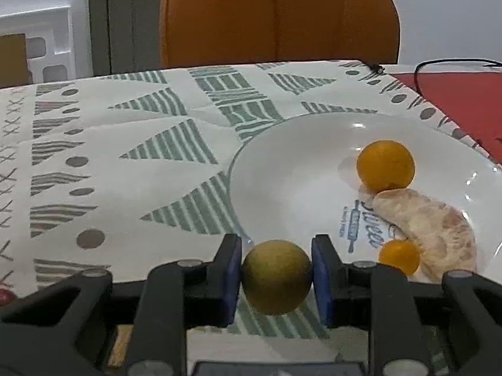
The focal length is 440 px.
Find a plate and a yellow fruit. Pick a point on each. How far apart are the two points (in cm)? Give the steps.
Plate: pixel (294, 185), depth ≈ 31.2 cm
Yellow fruit: pixel (385, 164), depth ≈ 30.5 cm
Offset across the image ≈ 6.7 cm
Depth offset = 31.2 - 30.5 = 0.7 cm
Straight-line distance = sqrt(offset across the image^2 + depth offset^2) = sqrt(6.7^2 + 0.7^2) = 6.7 cm
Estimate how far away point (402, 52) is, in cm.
128.6
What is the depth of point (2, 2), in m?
1.326
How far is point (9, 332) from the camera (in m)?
0.061
